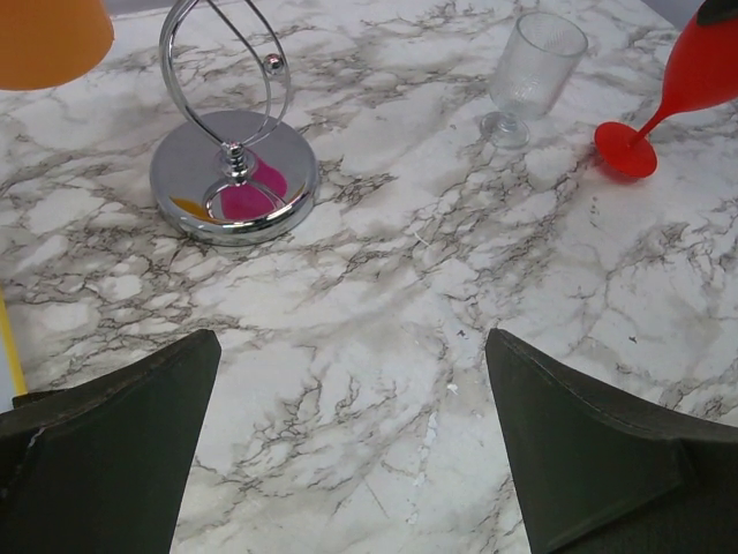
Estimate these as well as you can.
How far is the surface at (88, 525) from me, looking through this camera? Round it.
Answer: 3 inches
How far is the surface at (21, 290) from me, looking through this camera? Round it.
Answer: 13 inches
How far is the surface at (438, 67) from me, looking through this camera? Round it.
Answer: 21 inches
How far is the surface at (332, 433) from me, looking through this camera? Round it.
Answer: 12 inches
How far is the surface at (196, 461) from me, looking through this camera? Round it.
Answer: 12 inches
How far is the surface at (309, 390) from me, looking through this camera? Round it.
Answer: 13 inches
